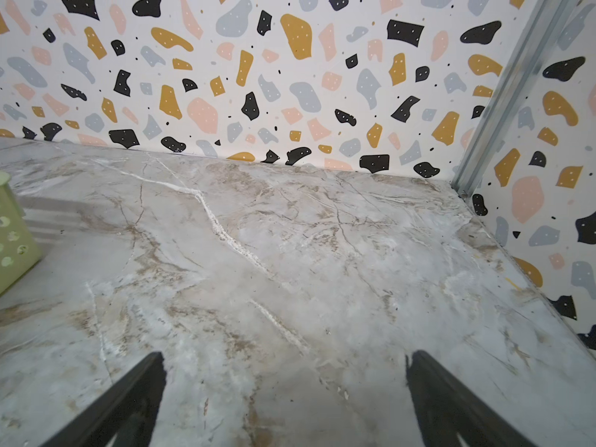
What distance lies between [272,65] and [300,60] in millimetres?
45

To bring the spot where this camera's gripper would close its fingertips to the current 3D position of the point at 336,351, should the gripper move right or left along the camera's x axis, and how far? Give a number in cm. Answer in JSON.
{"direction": "right", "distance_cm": 3.6}

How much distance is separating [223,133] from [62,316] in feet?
1.164

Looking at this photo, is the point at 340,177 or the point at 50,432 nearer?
the point at 50,432

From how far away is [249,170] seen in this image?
42.4 cm

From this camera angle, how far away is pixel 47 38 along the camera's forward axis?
1.292 ft

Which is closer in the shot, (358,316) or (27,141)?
(358,316)

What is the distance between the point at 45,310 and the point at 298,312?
0.219 m

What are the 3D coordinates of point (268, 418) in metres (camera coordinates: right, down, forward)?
(-0.020, 0.123, 0.169)

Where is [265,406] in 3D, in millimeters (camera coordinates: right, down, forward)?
(-23, 118, 174)

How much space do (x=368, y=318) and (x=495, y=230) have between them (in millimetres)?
336

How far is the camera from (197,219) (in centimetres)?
31.6

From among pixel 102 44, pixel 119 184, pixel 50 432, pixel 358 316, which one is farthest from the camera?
pixel 102 44

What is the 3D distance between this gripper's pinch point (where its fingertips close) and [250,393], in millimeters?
110

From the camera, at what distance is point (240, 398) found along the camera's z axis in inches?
6.94

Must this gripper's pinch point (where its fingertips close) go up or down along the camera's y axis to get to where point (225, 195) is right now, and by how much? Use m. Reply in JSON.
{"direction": "up", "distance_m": 0.089}

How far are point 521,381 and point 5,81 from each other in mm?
829

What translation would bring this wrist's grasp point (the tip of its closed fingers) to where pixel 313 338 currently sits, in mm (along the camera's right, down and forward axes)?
(17, 42, 120)

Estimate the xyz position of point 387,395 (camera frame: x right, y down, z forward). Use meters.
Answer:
(0.065, 0.118, 0.188)

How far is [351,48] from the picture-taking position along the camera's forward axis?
0.385m

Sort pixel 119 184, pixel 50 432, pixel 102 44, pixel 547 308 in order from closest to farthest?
pixel 50 432
pixel 547 308
pixel 119 184
pixel 102 44

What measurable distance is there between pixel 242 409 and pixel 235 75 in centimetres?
42.9

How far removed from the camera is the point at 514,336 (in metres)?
0.236

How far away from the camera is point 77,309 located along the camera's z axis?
0.694 ft

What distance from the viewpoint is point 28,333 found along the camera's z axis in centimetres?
19.2

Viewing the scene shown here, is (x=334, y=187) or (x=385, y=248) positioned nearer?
(x=385, y=248)

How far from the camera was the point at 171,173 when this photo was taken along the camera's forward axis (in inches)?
15.50
